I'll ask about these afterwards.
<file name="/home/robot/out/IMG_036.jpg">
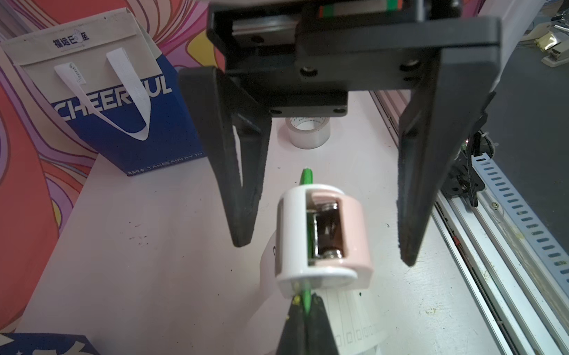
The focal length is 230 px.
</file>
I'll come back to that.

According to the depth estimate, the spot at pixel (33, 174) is fifty-one centimetres from the camera.
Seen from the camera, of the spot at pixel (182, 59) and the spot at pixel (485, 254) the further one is the spot at pixel (182, 59).
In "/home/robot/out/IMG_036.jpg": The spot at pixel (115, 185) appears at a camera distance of fifty-six centimetres.
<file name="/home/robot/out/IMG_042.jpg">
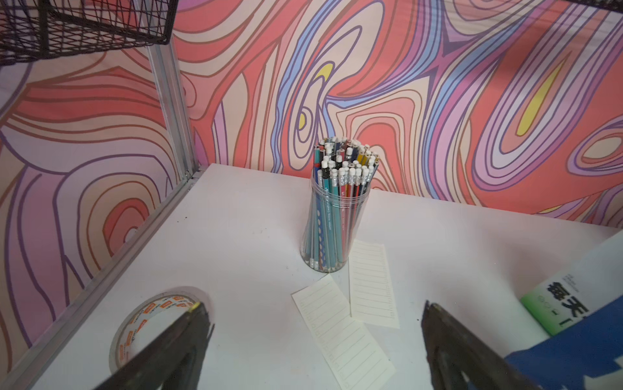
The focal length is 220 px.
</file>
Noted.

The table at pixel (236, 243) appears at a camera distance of thirty-eight centimetres.
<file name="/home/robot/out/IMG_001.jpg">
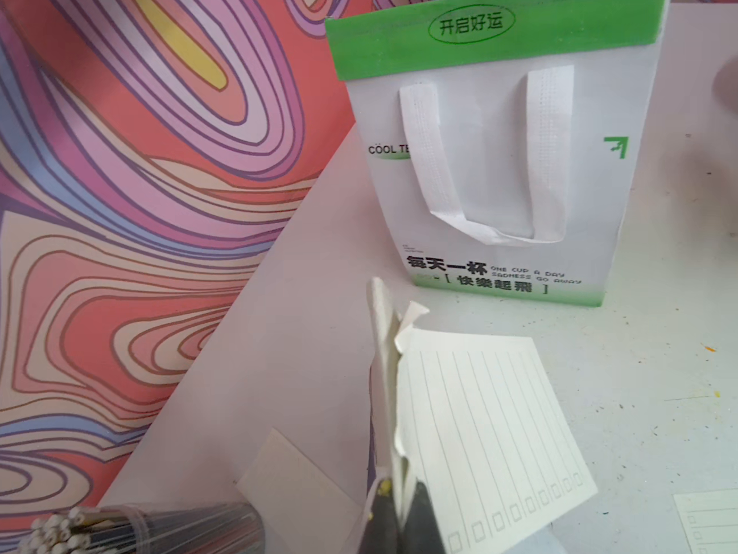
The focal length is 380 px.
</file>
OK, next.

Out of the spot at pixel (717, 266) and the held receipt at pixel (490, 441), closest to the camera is the held receipt at pixel (490, 441).
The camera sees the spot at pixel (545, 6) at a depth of twenty centimetres.
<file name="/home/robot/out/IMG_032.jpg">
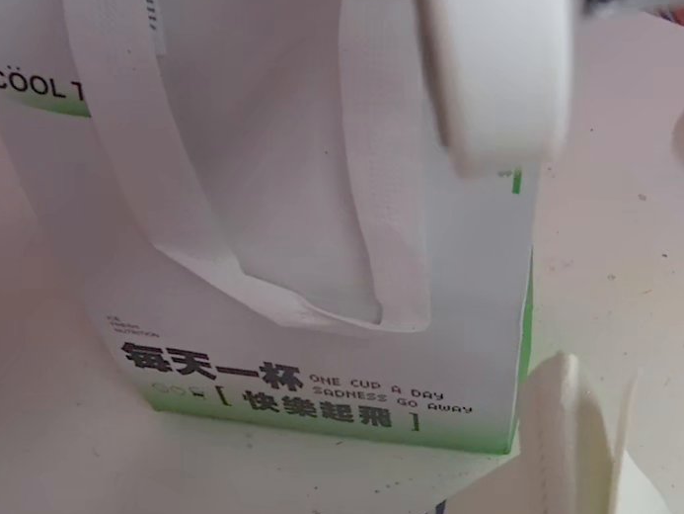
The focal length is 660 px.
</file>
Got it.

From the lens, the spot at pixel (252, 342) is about thirty-four centimetres away.
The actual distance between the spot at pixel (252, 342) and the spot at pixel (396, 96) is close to fifteen centimetres.
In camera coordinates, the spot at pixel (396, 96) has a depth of twenty-three centimetres.
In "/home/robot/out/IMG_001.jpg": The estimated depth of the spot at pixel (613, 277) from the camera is thirty-eight centimetres.
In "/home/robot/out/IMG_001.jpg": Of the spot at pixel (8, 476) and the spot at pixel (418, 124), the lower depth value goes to the spot at pixel (418, 124).
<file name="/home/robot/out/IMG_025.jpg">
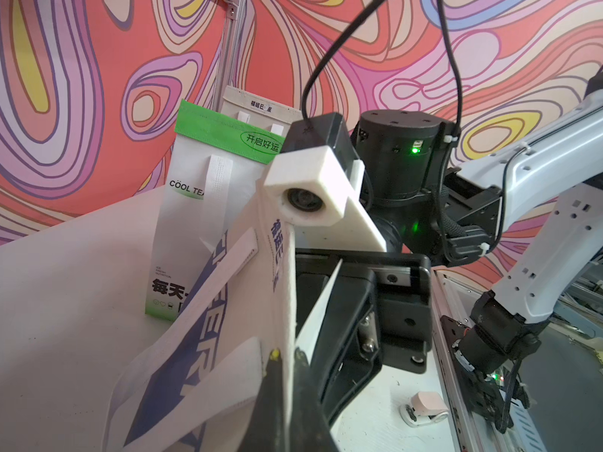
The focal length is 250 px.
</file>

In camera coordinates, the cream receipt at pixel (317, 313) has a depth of thirteen centimetres.
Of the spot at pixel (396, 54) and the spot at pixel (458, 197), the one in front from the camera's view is the spot at pixel (458, 197).
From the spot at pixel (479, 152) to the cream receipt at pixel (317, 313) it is seventy centimetres.
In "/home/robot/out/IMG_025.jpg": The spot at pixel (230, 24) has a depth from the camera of sixty-six centimetres.
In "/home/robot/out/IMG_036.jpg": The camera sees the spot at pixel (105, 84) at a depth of forty-two centimetres.
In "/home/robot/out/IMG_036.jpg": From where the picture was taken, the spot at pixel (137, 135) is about forty-seven centimetres away.
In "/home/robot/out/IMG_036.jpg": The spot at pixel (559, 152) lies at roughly thirty-nine centimetres from the camera.
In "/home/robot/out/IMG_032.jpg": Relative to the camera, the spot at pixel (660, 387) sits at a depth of thirty-seven centimetres.
